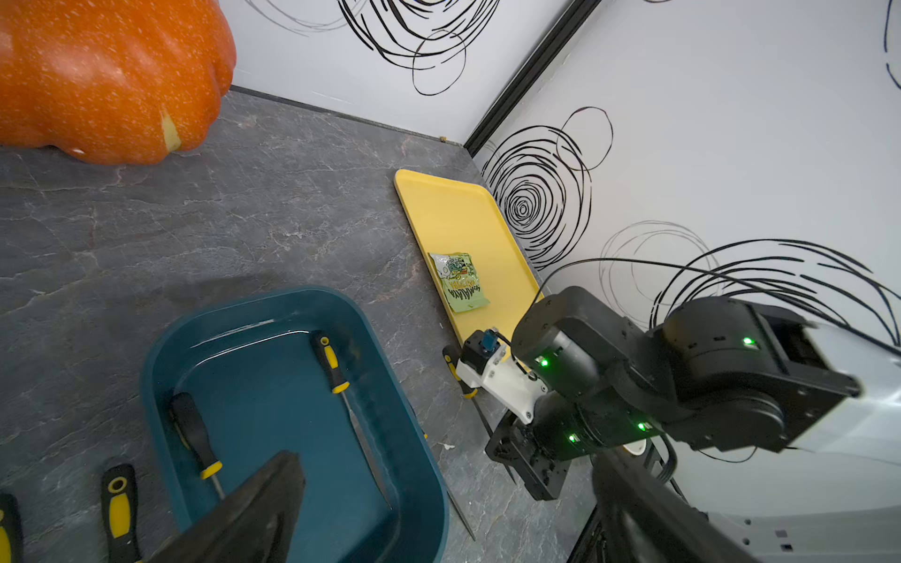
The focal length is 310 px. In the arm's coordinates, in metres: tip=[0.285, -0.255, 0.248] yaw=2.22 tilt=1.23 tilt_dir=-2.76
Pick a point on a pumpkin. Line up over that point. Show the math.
Pumpkin: at (117, 71)
Spot straight below the gripper: (265, 518)
Gap right in the picture: about -0.203 m
Gap up in the picture: about 0.238 m
Picture right, in the arm's axes = (cos(yaw), sin(yaw)) = (cos(2.22), sin(2.22)) = (-0.605, 0.797)
Picture up, in the arm's axes = (-sin(yaw), cos(yaw)) = (-0.797, -0.605)
Move = gap right * picture right + gap up * picture up = -0.203 * (-0.605, 0.797) + 0.238 * (-0.797, -0.605) = (-0.067, -0.306) m
New position = tip + move = (0.285, -0.255) + (-0.067, -0.306) = (0.218, -0.561) m
Length of the move = sqrt((-0.067)^2 + (-0.306)^2) = 0.313 m
Lined up before moving (within 0.02 m)? 0.313 >= 0.02, so no
